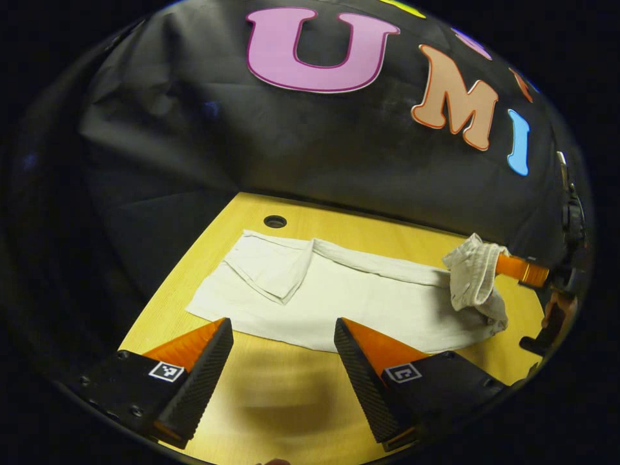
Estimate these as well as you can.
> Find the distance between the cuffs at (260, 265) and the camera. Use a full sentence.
In this image, the depth of the cuffs at (260, 265) is roughly 0.347m.
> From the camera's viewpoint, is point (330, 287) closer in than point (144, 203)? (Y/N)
Y
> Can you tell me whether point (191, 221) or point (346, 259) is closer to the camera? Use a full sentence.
For point (191, 221) versus point (346, 259), closer to the camera is point (346, 259).
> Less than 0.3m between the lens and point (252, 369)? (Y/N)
Y
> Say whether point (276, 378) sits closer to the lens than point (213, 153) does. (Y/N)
Y
